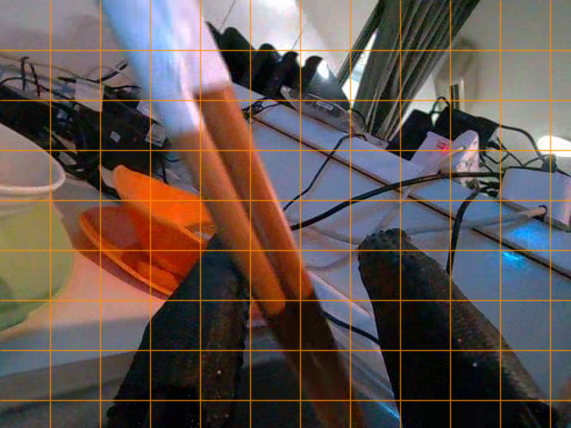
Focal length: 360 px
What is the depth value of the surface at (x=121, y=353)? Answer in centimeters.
Roughly 22.0 cm
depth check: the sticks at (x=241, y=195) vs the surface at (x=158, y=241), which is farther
The surface at (x=158, y=241)
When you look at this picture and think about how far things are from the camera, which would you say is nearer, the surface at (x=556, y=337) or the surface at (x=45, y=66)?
The surface at (x=556, y=337)
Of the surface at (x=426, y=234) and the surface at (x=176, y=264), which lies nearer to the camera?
The surface at (x=176, y=264)
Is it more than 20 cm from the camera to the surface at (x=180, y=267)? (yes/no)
Yes
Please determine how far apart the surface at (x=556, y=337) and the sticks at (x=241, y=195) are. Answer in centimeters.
Roughly 43.3 cm
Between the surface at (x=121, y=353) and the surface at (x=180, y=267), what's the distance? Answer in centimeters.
Roughly 12.4 cm
